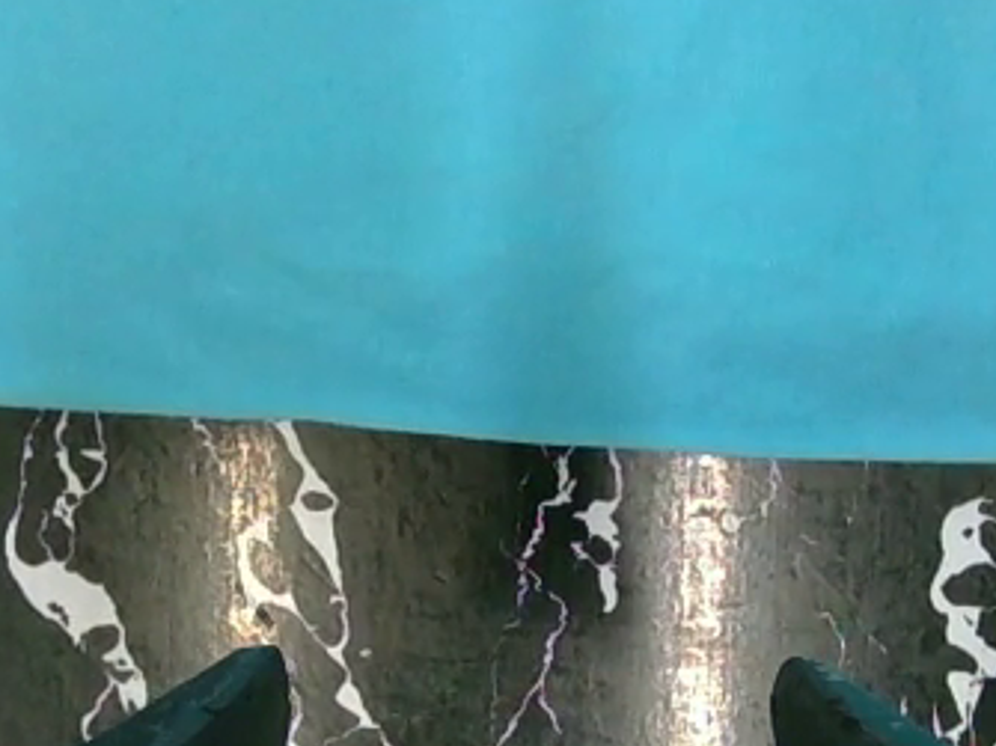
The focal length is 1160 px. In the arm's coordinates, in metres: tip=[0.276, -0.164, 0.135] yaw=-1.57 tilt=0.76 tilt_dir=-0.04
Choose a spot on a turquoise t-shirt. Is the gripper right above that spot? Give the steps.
Turquoise t-shirt: pixel (768, 135)
Where the gripper would land: (517, 564)
Offset right in the image ≈ 0.056 m
Offset up in the image ≈ 0.099 m
Image right, in the arm's axes = (cos(yaw), sin(yaw)) = (cos(-1.57), sin(-1.57)) = (0.001, -1.000)
Image up, in the arm's axes = (-sin(yaw), cos(yaw)) = (1.000, 0.001)
Move = offset right × image right + offset up × image up = 0.056 × (0.001, -1.000) + 0.099 × (1.000, 0.001) = (0.099, -0.056) m
Target = tip + move = (0.276, -0.164) + (0.099, -0.056) = (0.375, -0.220) m
Distance to move = √(0.099² + (-0.056)²) = 0.114 m
Lined up (within 0.02 m)? 0.114 ≥ 0.02, so no
